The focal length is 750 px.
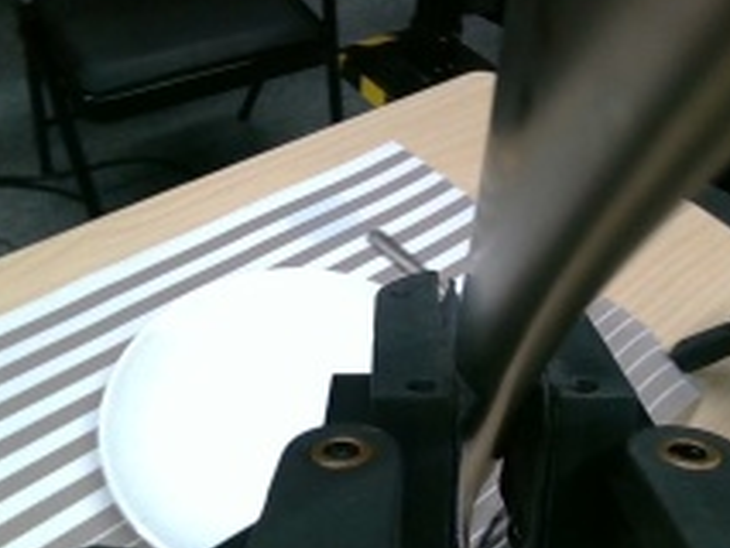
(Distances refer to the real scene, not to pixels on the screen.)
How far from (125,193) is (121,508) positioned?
3.733 feet

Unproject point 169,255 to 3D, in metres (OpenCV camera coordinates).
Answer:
(-0.127, -0.012, 0.495)

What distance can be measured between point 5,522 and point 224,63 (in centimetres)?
82.1

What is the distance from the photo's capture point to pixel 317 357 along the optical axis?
435 mm

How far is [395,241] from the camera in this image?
514 mm

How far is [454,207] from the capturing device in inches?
21.34

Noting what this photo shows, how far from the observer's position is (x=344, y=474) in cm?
6.8

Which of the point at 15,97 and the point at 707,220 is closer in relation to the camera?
the point at 707,220

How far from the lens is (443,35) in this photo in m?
1.665

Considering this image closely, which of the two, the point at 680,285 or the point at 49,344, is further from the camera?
the point at 680,285

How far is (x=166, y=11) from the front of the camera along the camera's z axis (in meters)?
1.101

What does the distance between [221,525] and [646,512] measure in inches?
12.88

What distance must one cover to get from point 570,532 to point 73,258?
0.460 metres

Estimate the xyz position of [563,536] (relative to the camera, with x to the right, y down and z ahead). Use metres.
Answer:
(0.022, 0.029, 0.081)

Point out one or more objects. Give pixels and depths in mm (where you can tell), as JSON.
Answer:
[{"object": "plate", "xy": [234, 388], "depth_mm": 418}, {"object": "knife", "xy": [642, 114]}]

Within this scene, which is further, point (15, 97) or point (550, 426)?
point (15, 97)

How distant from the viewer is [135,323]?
17.85 inches

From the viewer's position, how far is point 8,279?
0.473 meters
